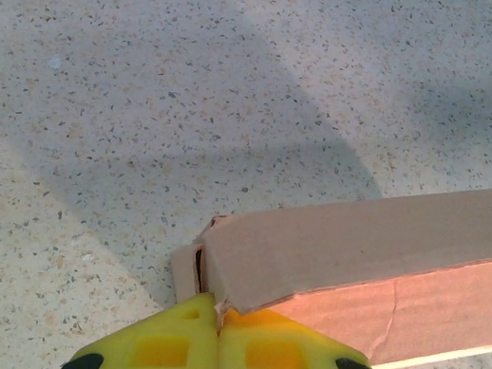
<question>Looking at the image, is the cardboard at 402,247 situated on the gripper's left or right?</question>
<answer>right</answer>
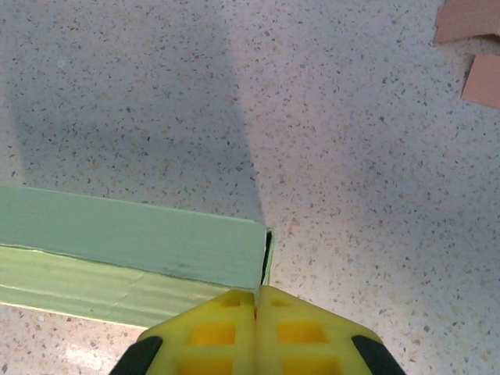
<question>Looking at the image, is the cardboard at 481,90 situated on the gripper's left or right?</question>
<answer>right</answer>
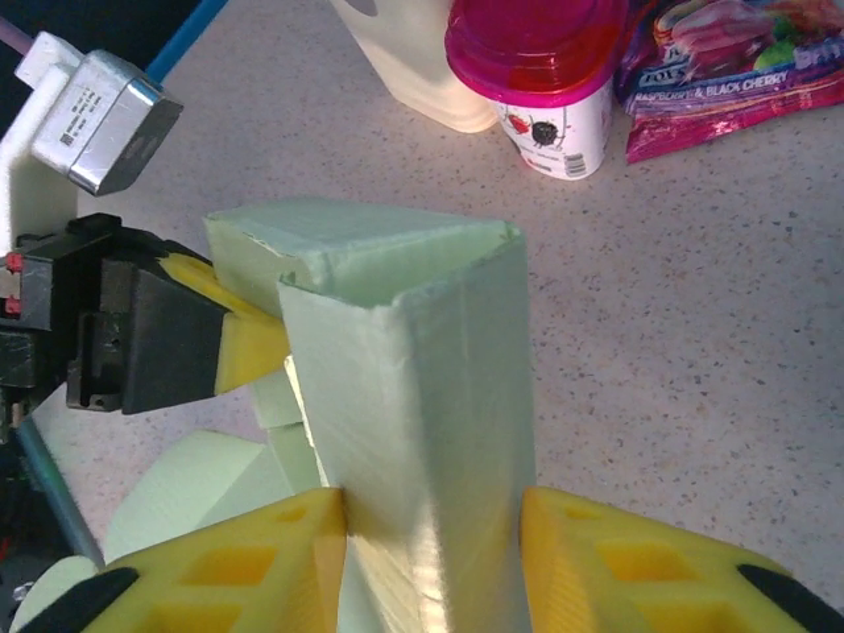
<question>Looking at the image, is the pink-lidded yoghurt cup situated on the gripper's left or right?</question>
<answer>right</answer>
